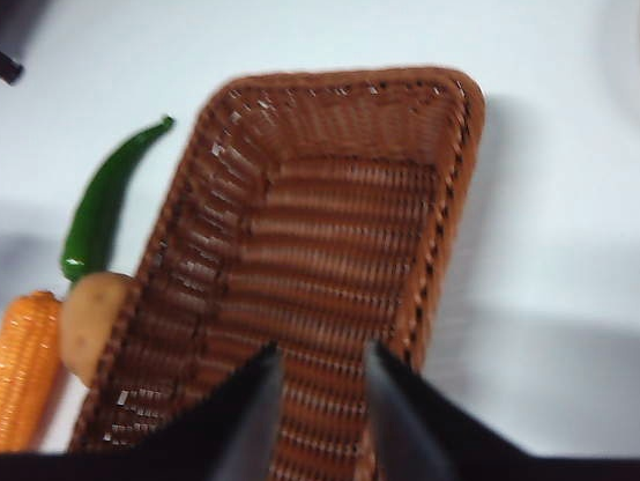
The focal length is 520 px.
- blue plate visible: no
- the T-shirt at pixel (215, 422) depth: not in the image
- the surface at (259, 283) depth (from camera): 0.359 metres
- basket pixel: (315, 268)
